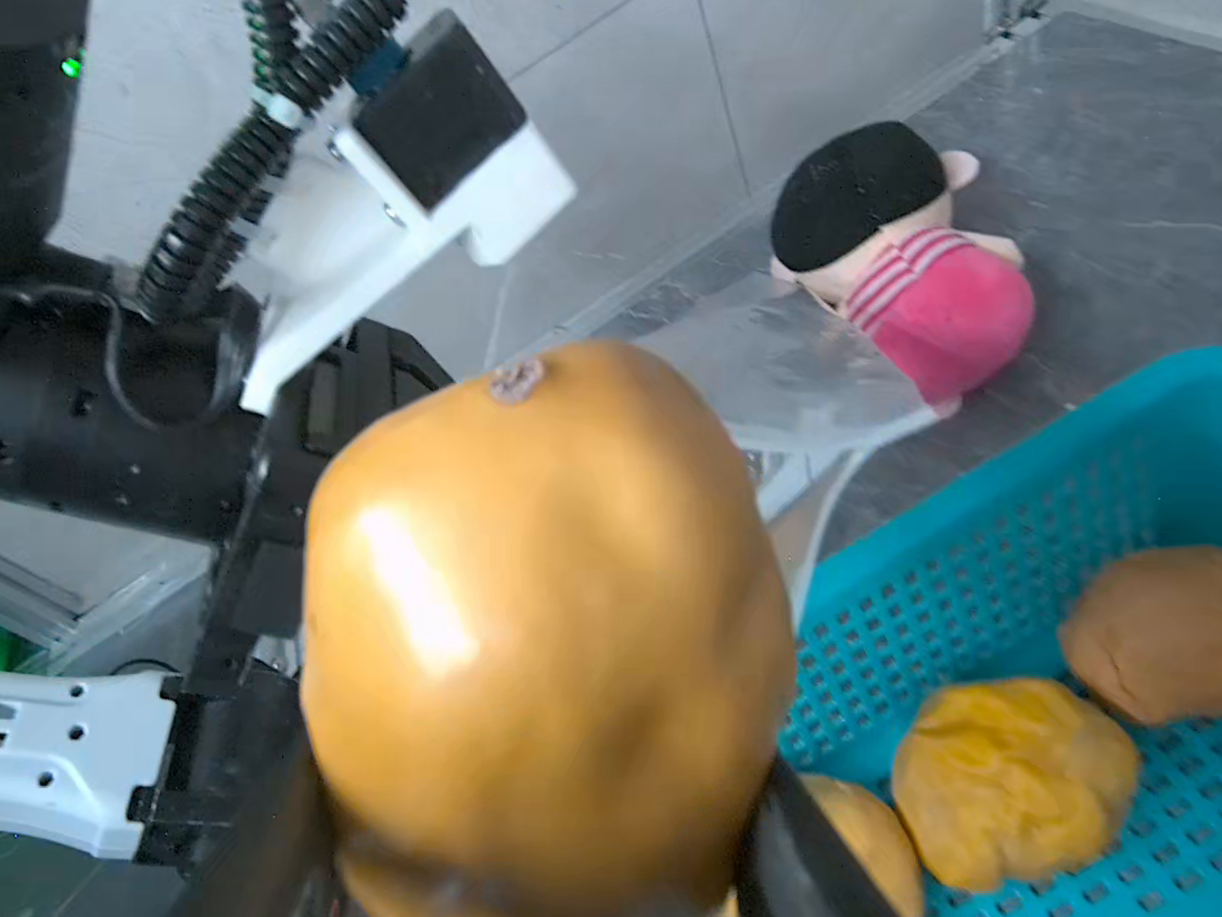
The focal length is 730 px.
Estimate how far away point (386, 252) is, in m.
0.162
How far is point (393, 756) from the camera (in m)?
0.069
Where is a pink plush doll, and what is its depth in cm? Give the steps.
Location: (921, 282)
Opposite edges: (808, 157), (1022, 342)
Size in pixels = √((1022 - 808)² + (342 - 157)²) = 283 px
Actual size ≈ 16.7 cm
Distance from the camera = focal length · actual size / size in pixels = 730 · 16.7 / 283 = 43.1 cm
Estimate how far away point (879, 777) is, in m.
0.334
